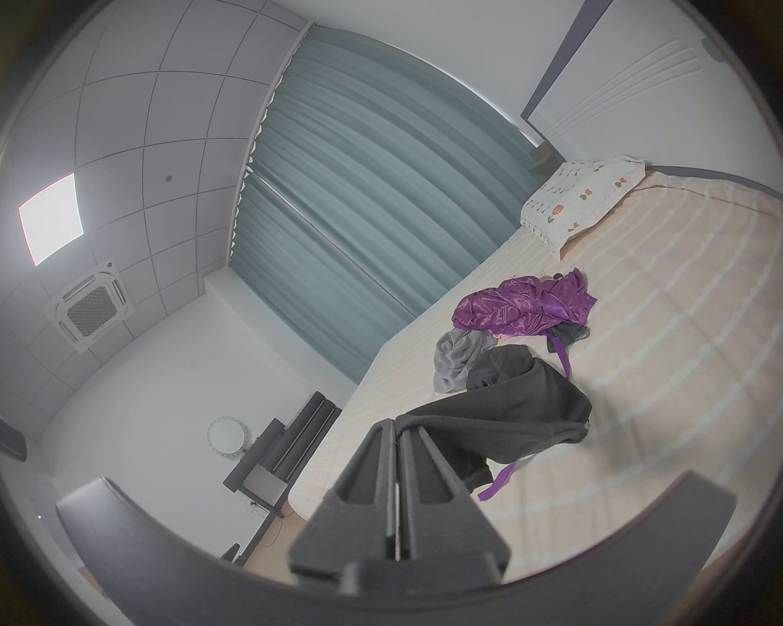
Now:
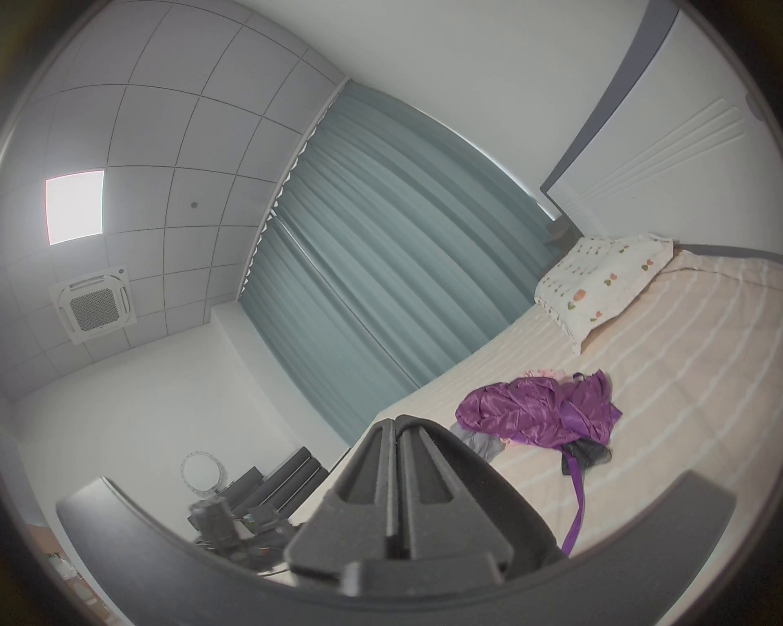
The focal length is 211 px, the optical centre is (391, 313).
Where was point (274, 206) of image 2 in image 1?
[249, 162]
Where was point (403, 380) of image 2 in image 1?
[401, 312]
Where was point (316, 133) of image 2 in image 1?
[283, 80]
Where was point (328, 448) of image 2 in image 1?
[338, 388]
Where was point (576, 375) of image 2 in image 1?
[556, 276]
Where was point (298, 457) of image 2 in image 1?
[314, 402]
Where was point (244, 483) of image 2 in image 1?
[267, 436]
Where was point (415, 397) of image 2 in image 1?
[412, 328]
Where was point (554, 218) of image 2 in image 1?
[537, 144]
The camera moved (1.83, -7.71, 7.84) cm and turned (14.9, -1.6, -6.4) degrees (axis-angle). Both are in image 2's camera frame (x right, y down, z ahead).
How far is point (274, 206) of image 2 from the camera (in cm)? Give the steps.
Same point in image 1: (249, 162)
Lens distortion: too large to triangulate
Depth by eye: about 213.0 cm
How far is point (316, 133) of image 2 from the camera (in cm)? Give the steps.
Same point in image 1: (283, 80)
Lens distortion: too large to triangulate
Depth by eye: about 166.8 cm
